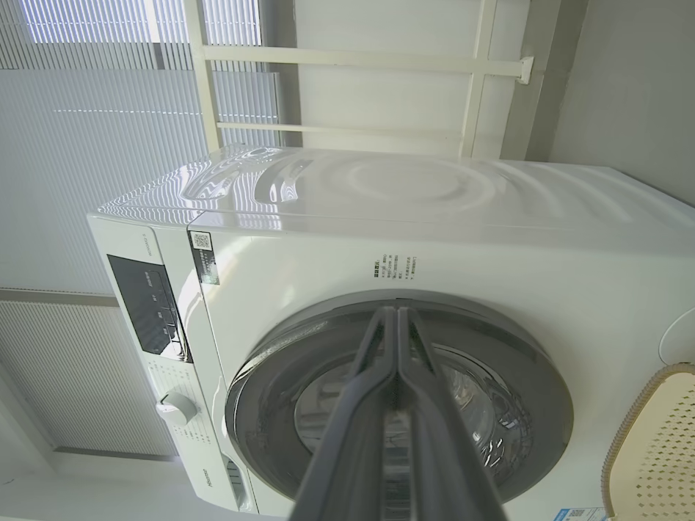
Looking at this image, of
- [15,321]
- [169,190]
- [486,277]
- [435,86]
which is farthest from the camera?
[15,321]

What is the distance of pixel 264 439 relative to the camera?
1.642ft

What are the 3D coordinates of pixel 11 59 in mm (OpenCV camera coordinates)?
(-1149, -687, 1279)

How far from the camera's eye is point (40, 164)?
142.8cm

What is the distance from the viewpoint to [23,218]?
60.47 inches

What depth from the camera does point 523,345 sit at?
1.190 feet

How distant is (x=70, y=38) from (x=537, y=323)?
63.67 inches

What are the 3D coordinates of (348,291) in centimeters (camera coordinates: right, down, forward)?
(0.4, 3.5, 41.1)

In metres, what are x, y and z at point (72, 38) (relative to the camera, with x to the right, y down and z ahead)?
(-0.904, -0.732, 1.229)

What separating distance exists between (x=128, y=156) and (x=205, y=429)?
1.172m

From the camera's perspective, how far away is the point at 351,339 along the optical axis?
406mm

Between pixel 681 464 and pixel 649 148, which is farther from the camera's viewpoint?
pixel 649 148

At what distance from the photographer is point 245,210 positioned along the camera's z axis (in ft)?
1.443

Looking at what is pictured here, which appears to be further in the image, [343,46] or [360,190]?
[343,46]

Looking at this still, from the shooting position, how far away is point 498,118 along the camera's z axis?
103.1 centimetres

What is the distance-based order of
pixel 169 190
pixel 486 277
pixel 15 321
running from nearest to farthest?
pixel 486 277 → pixel 169 190 → pixel 15 321

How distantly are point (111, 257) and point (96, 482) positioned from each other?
7.340 feet

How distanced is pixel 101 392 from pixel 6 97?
1.374 metres

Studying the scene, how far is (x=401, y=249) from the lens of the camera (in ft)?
1.237

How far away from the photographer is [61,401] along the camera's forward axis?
1.996 meters

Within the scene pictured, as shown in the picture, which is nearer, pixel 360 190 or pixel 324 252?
pixel 324 252

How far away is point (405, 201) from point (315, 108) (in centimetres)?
79.4

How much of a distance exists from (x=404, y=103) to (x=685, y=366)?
0.963 meters
